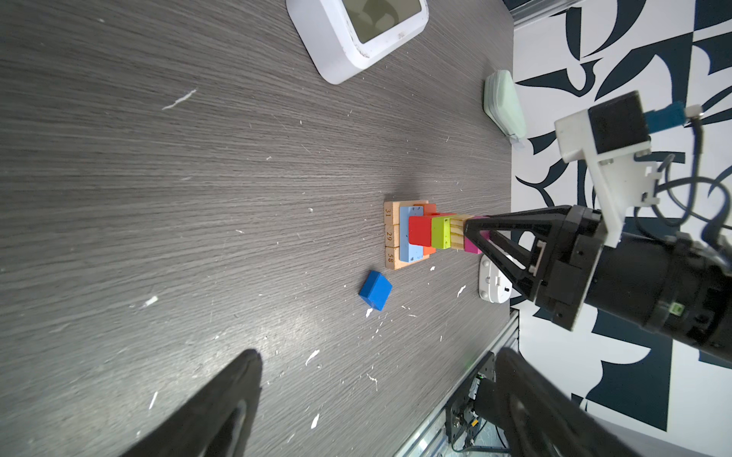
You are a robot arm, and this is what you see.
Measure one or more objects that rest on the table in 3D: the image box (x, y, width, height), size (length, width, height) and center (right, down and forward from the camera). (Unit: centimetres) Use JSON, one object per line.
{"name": "blue cube", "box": [359, 270, 33, 41], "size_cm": [3.0, 3.0, 1.5], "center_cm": [0.9, 6.3, 28.4]}

